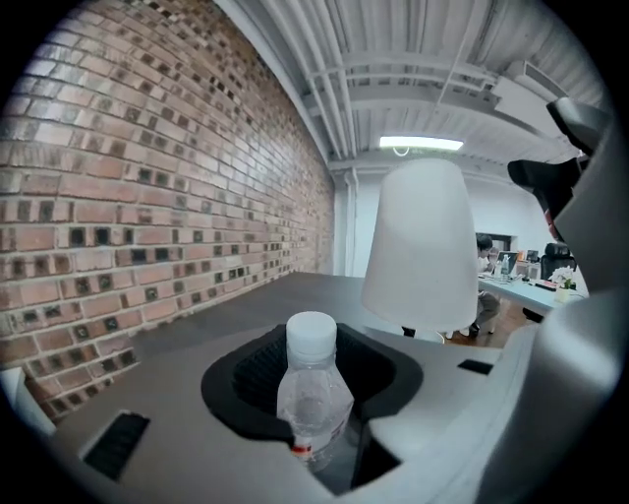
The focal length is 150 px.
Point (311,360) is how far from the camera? 3.2in
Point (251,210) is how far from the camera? 30.9in
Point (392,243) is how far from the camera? 5.8in
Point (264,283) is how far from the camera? 36.9in
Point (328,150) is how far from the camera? 102.9in
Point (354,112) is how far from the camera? 68.2in
